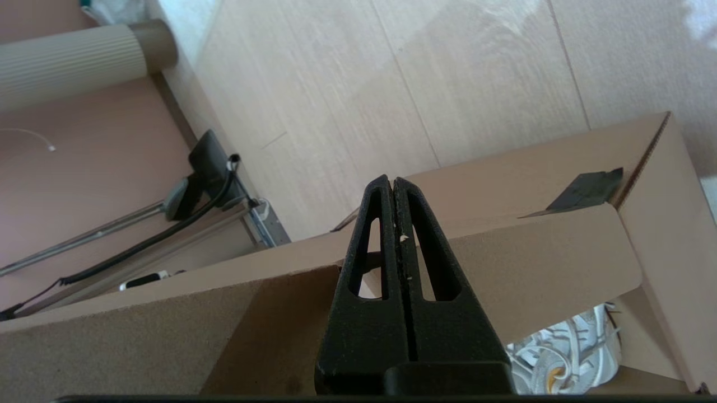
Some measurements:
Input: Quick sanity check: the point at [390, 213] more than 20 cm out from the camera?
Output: No
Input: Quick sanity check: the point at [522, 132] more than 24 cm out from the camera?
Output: Yes
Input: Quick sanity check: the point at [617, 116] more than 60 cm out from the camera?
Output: No
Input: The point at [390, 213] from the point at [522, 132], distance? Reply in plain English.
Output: I'd say 30.4 cm.
